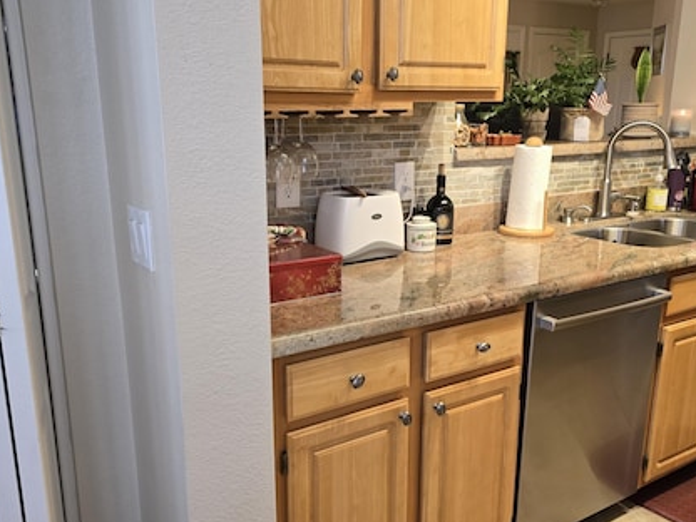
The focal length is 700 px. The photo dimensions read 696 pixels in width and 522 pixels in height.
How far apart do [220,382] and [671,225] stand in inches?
88.9

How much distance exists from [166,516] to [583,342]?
1.21 metres

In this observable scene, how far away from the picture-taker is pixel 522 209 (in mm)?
2417

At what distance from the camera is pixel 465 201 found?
247 cm

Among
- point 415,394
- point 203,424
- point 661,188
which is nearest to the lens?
point 203,424

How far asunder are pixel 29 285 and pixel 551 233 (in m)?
1.71

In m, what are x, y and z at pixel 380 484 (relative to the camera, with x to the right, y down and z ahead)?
(0.08, 0.54, 1.66)

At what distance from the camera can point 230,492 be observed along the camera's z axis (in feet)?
4.44

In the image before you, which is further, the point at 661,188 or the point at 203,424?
the point at 661,188

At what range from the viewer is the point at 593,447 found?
6.96 ft

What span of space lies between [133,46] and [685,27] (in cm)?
294

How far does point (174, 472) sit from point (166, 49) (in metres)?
0.78

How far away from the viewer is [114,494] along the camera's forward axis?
163 centimetres

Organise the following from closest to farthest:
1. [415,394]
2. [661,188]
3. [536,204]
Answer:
[415,394] < [536,204] < [661,188]

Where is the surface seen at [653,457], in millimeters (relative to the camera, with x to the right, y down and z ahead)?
(1049, 676, 2348)

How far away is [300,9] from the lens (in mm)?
1640

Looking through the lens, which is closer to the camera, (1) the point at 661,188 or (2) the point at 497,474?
(2) the point at 497,474

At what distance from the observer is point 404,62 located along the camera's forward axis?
6.05ft

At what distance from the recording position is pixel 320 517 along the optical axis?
62.0 inches

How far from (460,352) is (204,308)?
0.74m

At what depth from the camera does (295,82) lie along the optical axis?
5.48ft

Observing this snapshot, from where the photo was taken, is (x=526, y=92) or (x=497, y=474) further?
(x=526, y=92)

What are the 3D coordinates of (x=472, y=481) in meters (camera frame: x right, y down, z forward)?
(0.33, 0.59, 1.84)
